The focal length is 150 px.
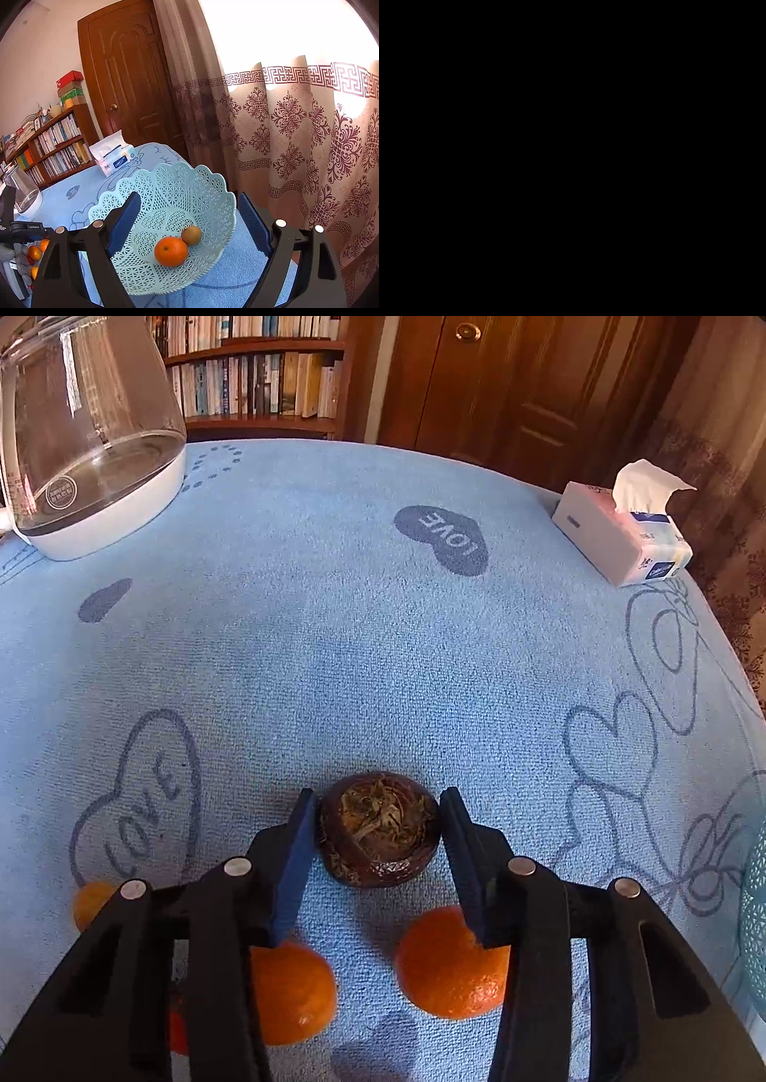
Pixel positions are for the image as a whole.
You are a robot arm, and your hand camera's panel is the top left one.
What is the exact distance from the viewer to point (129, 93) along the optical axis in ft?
3.851

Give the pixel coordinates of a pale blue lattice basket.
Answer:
(171, 189)

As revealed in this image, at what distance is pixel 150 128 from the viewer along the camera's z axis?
1.332 meters

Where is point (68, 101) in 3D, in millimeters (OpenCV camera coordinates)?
(-1006, -440, 861)

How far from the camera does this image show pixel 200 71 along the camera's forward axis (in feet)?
2.627

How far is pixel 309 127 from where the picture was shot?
334 millimetres

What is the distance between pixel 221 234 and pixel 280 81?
0.382 m

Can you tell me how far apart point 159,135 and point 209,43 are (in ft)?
3.049

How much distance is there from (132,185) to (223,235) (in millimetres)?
186

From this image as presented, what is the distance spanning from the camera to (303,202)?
35.6 centimetres

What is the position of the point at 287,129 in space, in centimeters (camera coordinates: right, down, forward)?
(28.3, -6.9, 35.4)

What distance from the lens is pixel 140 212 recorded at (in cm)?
23.4

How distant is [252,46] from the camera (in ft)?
1.364

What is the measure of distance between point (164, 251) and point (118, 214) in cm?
9.0

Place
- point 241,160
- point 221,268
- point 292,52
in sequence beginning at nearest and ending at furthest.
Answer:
point 221,268
point 292,52
point 241,160

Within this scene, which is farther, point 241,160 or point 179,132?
point 179,132

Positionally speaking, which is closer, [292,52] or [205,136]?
[292,52]

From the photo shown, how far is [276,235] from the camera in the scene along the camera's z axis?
0.203 feet

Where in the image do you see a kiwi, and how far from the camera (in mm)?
(191, 235), 159 mm
